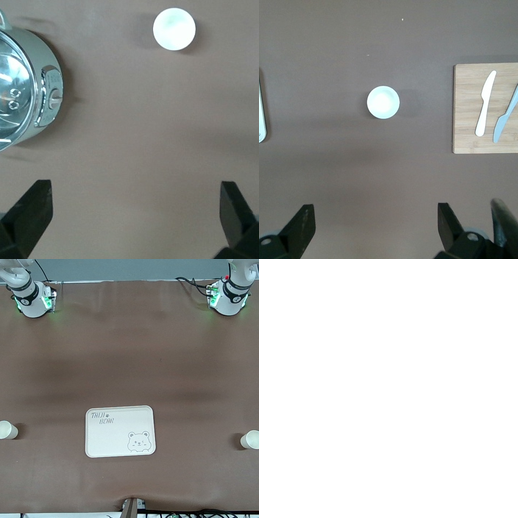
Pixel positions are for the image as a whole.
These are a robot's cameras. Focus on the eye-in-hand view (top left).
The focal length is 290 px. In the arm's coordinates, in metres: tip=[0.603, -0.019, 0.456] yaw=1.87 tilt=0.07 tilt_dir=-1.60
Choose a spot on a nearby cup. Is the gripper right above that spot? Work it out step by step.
Nearby cup: pixel (173, 27)
Spot straight below the gripper: (163, 102)
Offset right in the picture ≈ 0.027 m
Offset up in the picture ≈ 0.151 m
Picture right, in the arm's axes = (cos(yaw), sin(yaw)) = (cos(1.87), sin(1.87)) = (-0.295, 0.956)
Picture up, in the arm's axes = (-sin(yaw), cos(yaw)) = (-0.956, -0.295)
Move = offset right · picture right + offset up · picture up = 0.027 · (-0.295, 0.956) + 0.151 · (-0.956, -0.295) = (-0.152, -0.019) m
Goal = tip + move = (0.603, -0.019) + (-0.152, -0.019) = (0.451, -0.038) m
Length of the move = √((-0.152)² + (-0.019)²) = 0.153 m
Lined up (within 0.02 m)? 0.153 ≥ 0.02, so no
